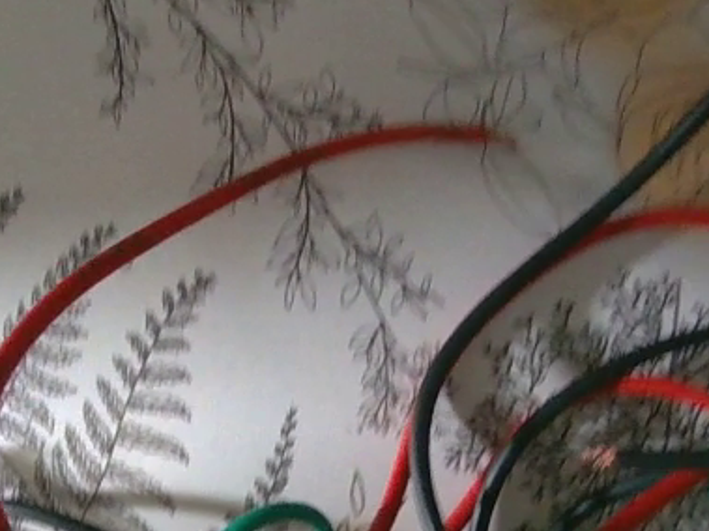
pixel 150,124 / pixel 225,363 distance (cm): 4
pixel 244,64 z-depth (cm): 13
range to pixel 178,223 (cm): 13
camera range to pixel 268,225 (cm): 13
